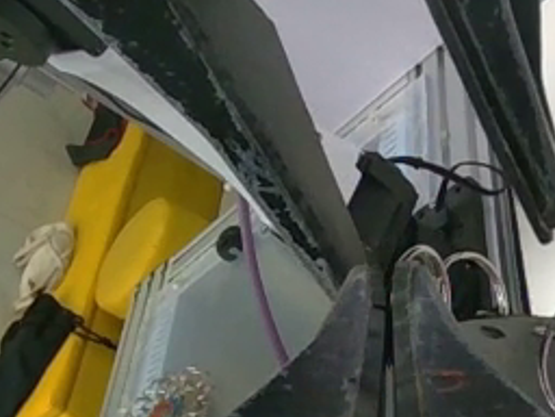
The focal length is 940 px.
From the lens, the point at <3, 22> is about 45 cm away.
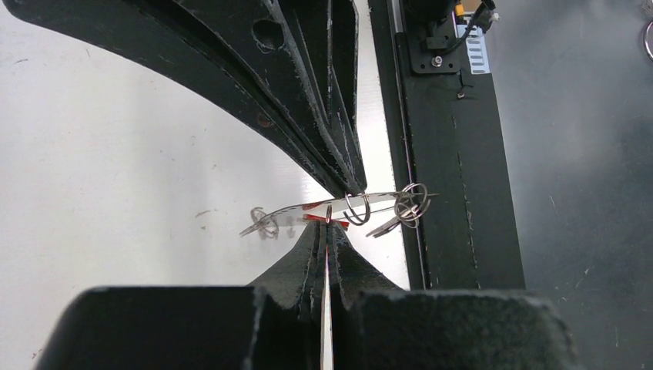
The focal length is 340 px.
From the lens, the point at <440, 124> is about 43 cm away.
